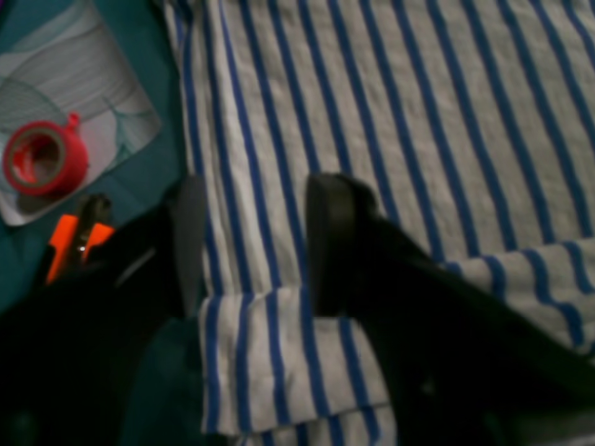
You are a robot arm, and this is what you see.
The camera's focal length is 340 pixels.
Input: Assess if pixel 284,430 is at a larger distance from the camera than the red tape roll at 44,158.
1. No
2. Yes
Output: 1
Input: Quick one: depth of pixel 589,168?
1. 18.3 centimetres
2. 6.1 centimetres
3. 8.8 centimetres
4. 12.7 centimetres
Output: 1
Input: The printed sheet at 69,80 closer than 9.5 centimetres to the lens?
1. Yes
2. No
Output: 2
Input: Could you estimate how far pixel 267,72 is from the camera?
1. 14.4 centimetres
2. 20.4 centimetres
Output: 2
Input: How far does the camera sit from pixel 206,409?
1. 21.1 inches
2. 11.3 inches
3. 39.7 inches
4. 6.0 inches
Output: 4
